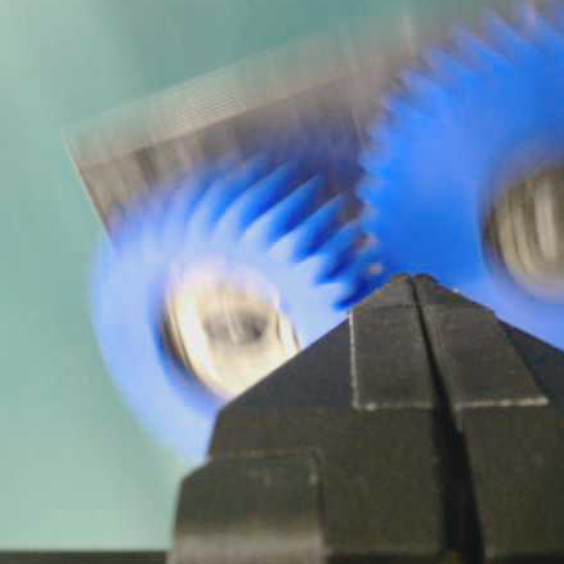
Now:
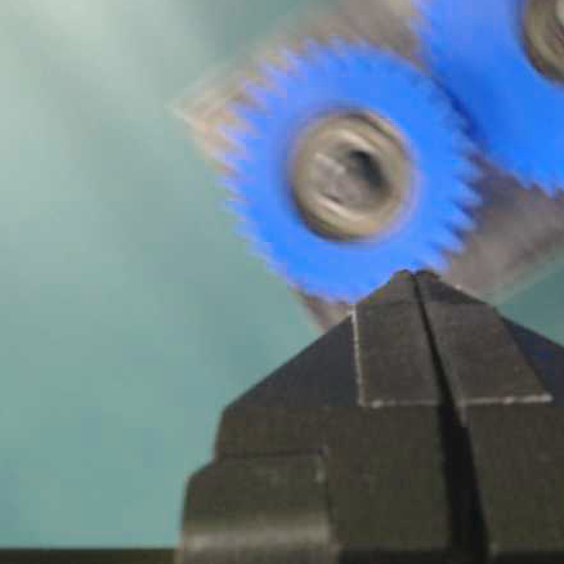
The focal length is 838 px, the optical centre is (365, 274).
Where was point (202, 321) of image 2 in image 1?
[72, 322]
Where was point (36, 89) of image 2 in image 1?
out of view
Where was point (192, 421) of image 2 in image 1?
[51, 420]
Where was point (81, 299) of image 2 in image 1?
out of view
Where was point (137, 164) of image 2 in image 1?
[8, 134]
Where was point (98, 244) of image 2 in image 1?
out of view
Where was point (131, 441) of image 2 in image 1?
out of view
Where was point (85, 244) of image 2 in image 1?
out of view
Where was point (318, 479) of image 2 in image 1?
on the gripper
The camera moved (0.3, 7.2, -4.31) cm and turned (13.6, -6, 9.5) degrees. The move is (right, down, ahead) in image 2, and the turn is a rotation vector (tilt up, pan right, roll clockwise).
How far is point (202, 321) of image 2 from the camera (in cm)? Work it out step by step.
Same point in image 1: (72, 322)
Lens distortion: small
Without the rotation = (72, 322) rotated by (-13.6, 6, -9.5) degrees = (184, 565)
Shift in y = 565 − 321 = 244 px
Pixels from centre = 565 − 274 = 291 px
Depth = (focal length × move down − pixels from centre × move ahead) / shift = (838 × 7.2 − 291 × (-4.31)) / 244 = (6033.6 − (-1254.21)) / 244 = 7287.81 / 244 = 29.9 cm
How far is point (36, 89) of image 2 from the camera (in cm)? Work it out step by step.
Same point in image 1: out of view, so can't triangulate
Estimated depth ≈ 29.6 cm
